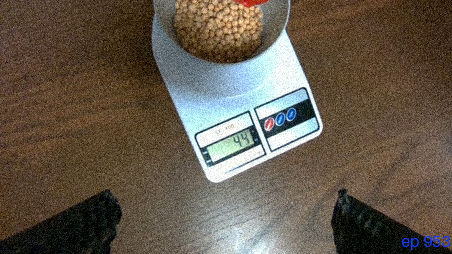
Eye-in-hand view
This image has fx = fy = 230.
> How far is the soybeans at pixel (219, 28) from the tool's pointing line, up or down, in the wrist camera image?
6.0 cm up.
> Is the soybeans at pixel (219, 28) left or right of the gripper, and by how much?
It's 0.8 cm to the left.
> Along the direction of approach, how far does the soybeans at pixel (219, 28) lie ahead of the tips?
About 17.8 cm.
